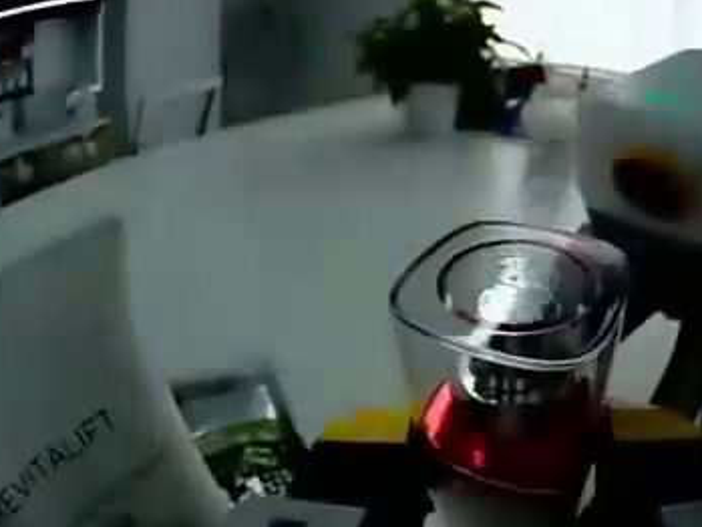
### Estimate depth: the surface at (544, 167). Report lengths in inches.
26.6 inches

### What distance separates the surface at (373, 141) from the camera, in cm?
91.0 centimeters

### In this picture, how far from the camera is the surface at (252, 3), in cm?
280.7 centimeters

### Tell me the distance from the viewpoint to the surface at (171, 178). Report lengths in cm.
76.0 centimeters

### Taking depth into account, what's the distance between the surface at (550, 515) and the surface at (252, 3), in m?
3.495 meters

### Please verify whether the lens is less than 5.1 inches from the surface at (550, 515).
yes

